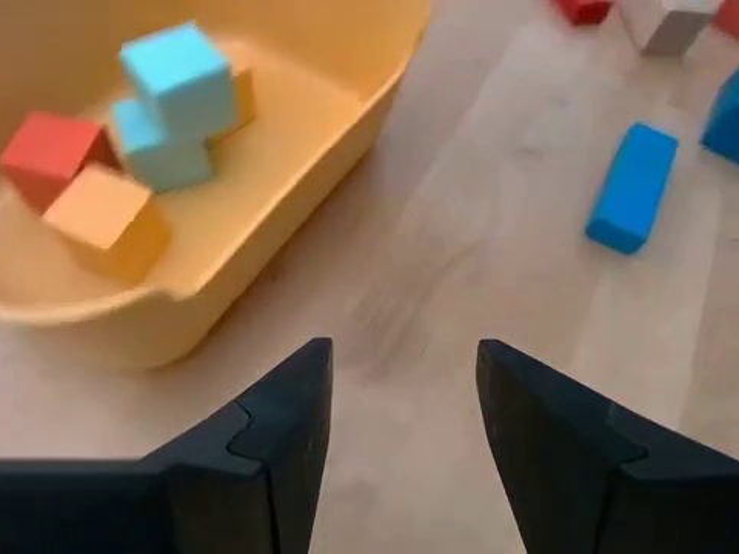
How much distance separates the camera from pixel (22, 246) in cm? 20
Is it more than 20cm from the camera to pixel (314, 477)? no
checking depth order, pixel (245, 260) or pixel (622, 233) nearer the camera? pixel (245, 260)
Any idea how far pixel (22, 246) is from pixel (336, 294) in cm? 13
